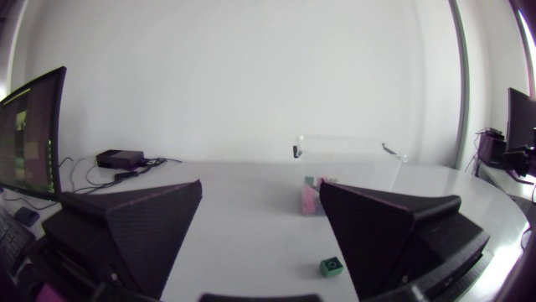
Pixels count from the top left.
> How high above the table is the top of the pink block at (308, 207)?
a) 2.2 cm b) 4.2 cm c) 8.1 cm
c
